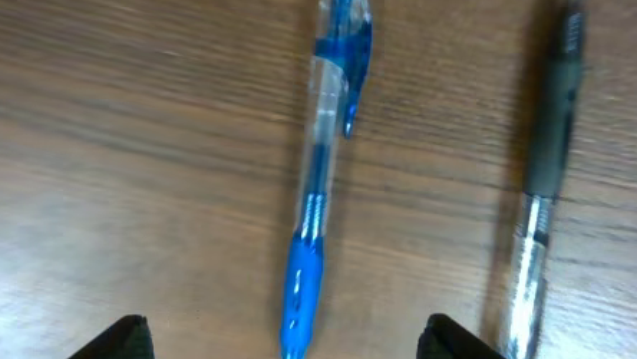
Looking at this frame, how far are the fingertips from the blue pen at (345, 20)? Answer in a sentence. The separation between the fingertips and the blue pen at (345, 20) measures 0.085 meters.
